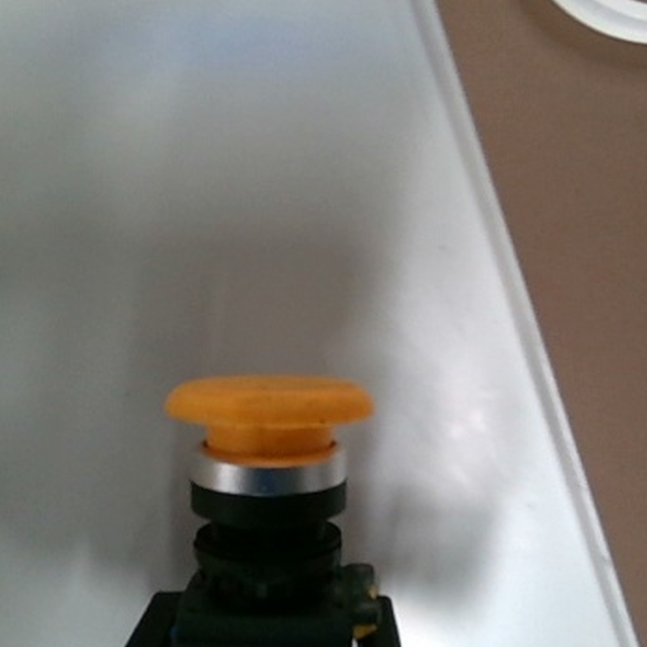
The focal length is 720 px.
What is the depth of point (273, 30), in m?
0.164
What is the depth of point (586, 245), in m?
0.371
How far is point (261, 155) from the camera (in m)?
0.165
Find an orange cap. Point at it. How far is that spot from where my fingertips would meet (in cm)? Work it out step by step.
Where the fingertips would meet: pixel (276, 638), depth ≈ 16.4 cm
Orange cap: pixel (267, 420), depth ≈ 12.7 cm
Forward = object depth - fingertip depth = 12.7 - 16.4 = -3.7 cm
Right of the fingertips ≈ 0.1 cm
Down from the fingertips ≈ -5.2 cm
Distance = √(forward² + right² + down²) = √((-3.7)² + 0.1² + (-5.2)²) = 6.4 cm
